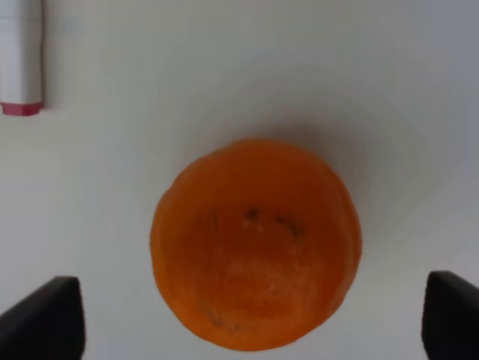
Query: What is the fingertip distance to the tangerine @ (256,243)?
A: 14 mm
B: 29 mm
C: 60 mm
D: 124 mm
Result: B: 29 mm
